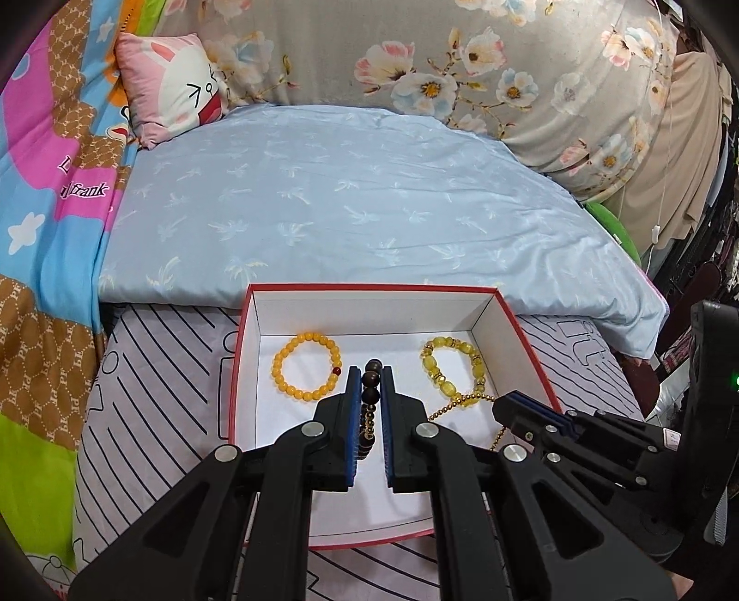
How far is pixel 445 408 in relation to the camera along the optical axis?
23.1 cm

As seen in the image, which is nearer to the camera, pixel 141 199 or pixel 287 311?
pixel 287 311

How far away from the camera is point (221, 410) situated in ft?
0.627

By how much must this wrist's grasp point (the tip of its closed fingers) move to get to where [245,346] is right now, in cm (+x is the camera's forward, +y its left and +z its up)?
(5.4, 8.7, 0.3)

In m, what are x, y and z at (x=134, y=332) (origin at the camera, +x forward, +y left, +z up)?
(0.213, 0.238, -0.032)

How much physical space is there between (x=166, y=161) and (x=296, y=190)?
0.311 metres

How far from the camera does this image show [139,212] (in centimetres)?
28.1

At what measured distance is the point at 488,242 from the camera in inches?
14.98

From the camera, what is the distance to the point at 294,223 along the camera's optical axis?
0.317 meters

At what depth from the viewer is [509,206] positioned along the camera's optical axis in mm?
519

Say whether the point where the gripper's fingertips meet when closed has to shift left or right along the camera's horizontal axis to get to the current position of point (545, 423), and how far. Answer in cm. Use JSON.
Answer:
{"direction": "right", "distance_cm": 10.0}

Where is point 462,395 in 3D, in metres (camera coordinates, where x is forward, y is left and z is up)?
(0.240, -0.085, -0.087)

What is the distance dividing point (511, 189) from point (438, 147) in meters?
0.234

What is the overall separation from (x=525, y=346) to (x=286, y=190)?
1.166 feet

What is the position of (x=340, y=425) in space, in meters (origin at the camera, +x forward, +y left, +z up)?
(0.080, 0.009, -0.038)

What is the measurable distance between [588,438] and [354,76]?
1.000 metres

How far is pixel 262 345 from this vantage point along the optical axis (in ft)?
0.792

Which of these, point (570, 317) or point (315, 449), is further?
point (570, 317)

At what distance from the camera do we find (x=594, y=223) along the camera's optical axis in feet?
2.425

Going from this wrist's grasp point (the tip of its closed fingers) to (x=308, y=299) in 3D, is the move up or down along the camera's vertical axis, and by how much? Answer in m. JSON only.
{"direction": "up", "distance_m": 0.036}

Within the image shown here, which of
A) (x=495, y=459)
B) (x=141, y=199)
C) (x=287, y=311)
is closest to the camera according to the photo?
(x=495, y=459)

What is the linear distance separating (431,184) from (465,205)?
3.12 inches

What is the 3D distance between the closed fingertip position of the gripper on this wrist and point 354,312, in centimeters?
12.0

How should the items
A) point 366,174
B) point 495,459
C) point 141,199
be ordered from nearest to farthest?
point 495,459
point 141,199
point 366,174

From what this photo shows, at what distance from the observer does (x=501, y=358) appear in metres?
0.249

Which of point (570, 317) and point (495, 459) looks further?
point (570, 317)

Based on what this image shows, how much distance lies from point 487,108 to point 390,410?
109.2 cm
